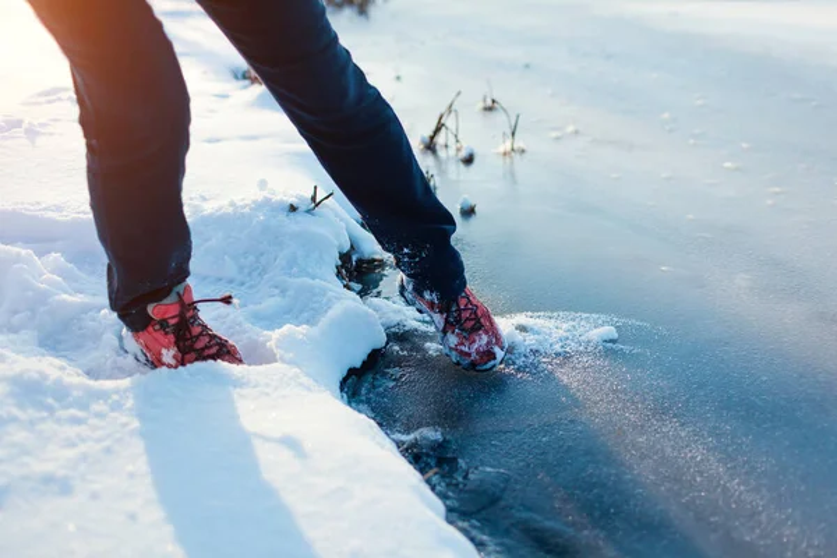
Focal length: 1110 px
> Work out how far the hiking boot @ [183, 332] is from the camera's viewpoint. Use meters. Tell me briefly.
About 2.52 m.
